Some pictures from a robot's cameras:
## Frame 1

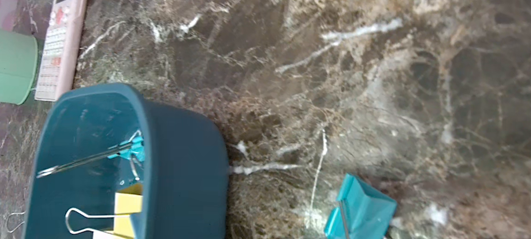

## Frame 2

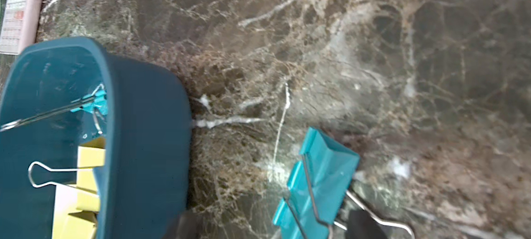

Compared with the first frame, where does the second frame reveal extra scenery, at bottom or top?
Bottom
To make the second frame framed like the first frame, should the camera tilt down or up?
Up
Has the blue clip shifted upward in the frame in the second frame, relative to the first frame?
Yes
